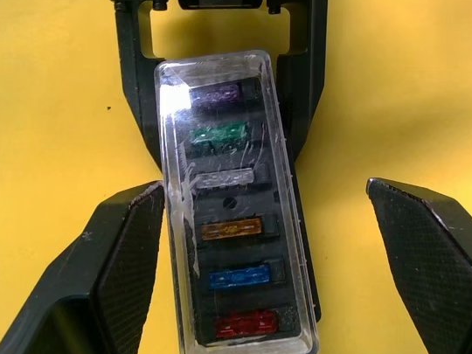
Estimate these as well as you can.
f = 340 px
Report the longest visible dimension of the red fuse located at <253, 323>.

The overall length of the red fuse located at <253, 323> works out to 2.0cm.

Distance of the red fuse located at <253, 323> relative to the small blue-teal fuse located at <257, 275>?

A string stretched from the small blue-teal fuse located at <257, 275> to the red fuse located at <253, 323> would measure 1.5cm.

